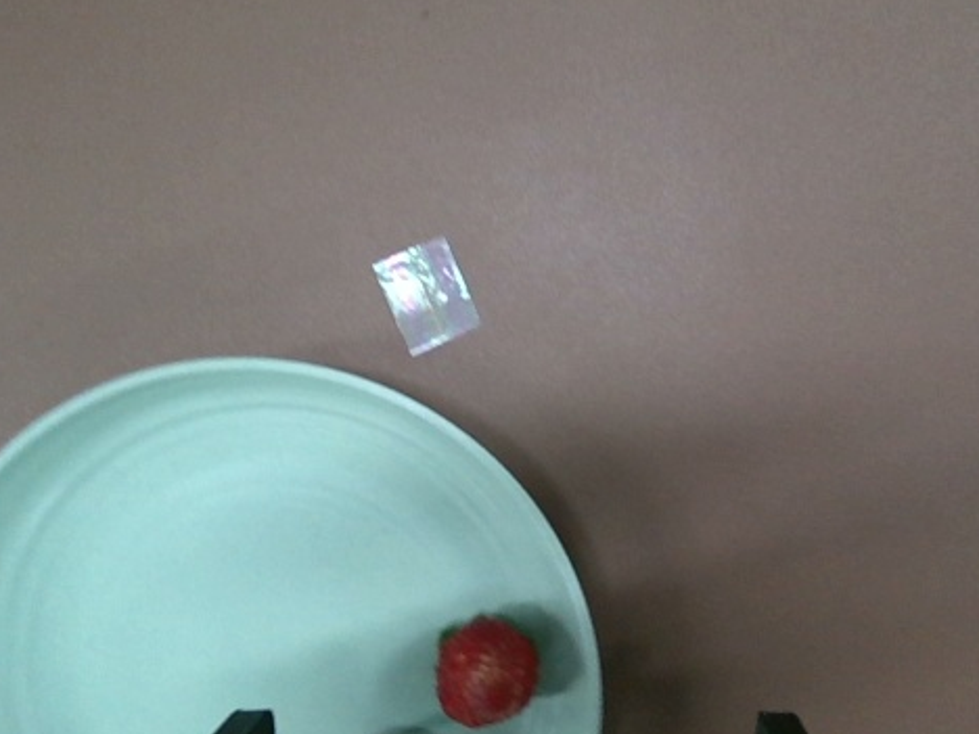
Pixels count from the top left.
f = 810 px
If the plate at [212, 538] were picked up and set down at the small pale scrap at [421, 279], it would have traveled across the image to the right.
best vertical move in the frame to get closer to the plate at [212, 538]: up
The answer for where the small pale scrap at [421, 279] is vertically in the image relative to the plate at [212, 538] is up.
